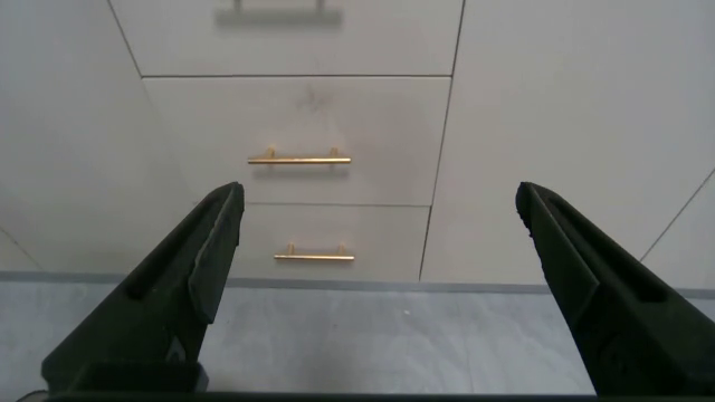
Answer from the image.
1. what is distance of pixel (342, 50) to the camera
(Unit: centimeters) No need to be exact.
Somewhere near 46 cm.
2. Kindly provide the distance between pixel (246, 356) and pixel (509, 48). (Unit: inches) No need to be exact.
Straight line: 27 in.
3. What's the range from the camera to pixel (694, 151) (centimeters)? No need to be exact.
I'd estimate 55 cm.
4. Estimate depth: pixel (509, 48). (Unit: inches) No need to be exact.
18 in, roughly.
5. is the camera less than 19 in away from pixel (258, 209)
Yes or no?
No
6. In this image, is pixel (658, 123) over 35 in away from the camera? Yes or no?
No
